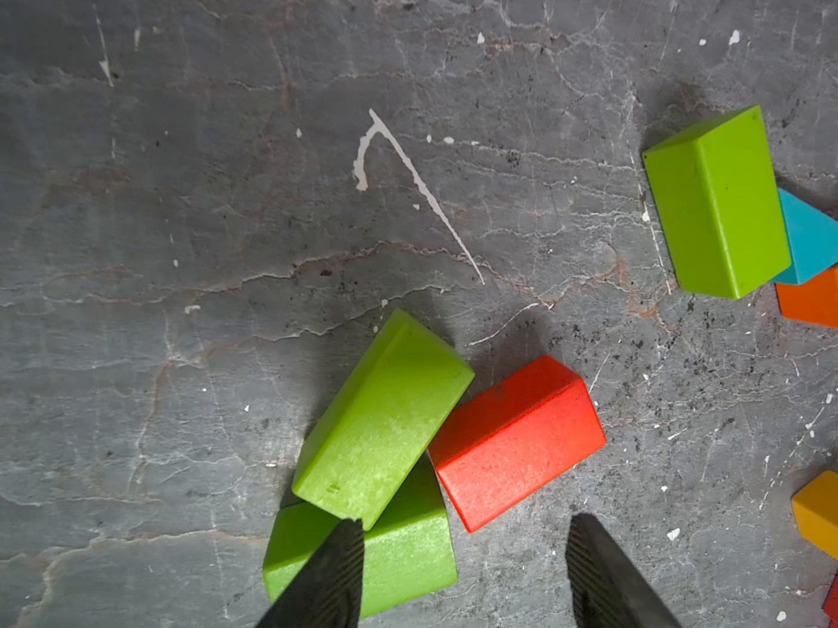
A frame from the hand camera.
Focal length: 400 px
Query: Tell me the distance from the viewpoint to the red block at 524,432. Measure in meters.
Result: About 0.139 m
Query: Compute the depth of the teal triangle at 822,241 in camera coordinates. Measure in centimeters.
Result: About 15.9 cm
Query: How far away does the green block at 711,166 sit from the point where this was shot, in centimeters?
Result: About 14.0 cm
